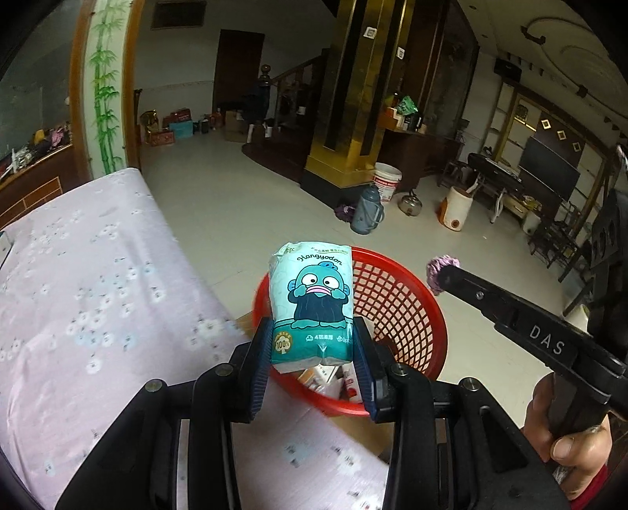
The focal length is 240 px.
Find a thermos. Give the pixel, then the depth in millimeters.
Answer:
(365, 210), 1683 millimeters

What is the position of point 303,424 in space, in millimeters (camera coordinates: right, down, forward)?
(-7, 133, 164)

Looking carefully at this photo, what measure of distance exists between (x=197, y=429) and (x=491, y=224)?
3735mm

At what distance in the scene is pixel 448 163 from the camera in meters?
3.106

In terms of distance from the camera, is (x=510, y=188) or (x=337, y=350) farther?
(x=510, y=188)

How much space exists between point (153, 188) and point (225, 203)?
0.890m

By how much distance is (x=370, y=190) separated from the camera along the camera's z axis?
1645 mm

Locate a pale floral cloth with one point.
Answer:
[79, 283]

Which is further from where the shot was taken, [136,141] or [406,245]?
[406,245]

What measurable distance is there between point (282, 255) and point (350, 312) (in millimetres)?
51

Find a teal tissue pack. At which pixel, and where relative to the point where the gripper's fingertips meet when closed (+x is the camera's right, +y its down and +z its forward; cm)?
(312,304), offset (0.0, -1.5, -2.0)

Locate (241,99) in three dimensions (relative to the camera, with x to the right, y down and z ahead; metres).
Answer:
(-0.910, -2.083, 2.501)

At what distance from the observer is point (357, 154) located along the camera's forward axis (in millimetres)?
1811

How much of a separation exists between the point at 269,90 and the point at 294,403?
3.137 meters

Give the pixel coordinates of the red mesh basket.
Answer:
(397, 298)

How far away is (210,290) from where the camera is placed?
26.2 cm

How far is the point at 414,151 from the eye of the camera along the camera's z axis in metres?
2.207

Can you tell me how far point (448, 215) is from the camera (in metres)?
2.198

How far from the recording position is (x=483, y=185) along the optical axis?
2932 mm

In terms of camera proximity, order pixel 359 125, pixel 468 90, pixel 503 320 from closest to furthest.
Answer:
pixel 503 320
pixel 359 125
pixel 468 90

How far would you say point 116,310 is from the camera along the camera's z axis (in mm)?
209
